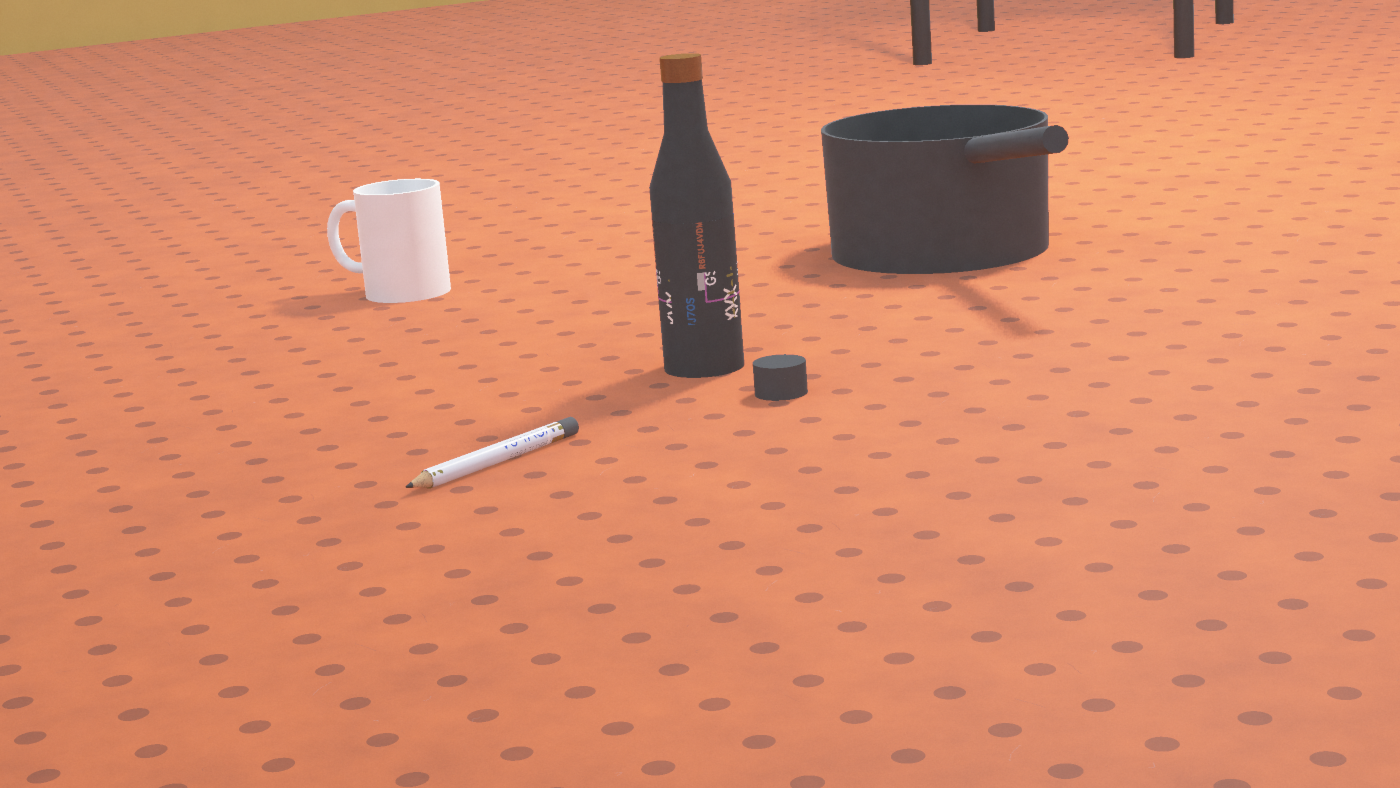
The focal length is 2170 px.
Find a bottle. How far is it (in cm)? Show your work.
Position in the image: (694, 234)
Endpoints: (679, 54), (705, 376)
Span in the image = √((705 - 679)² + (376 - 54)²) = 323 px
Actual span ≈ 23.3 cm
Depth = focal length × actual span / span in the image = 2170 × 23.3 / 323 = 156.5 cm
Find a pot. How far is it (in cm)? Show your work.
Position in the image: (939, 187)
Endpoints: (827, 197), (1048, 181)
Span in the image = √((1048 - 827)² + (197 - 181)²) = 222 px
Actual span ≈ 19.1 cm
Depth = focal length × actual span / span in the image = 2170 × 19.1 / 222 = 186.7 cm
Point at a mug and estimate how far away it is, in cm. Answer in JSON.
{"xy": [396, 240], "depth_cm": 189.6}
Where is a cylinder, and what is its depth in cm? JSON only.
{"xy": [780, 377], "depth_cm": 151.2}
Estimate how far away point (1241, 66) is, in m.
2.921
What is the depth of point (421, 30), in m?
4.248
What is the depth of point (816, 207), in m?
2.189
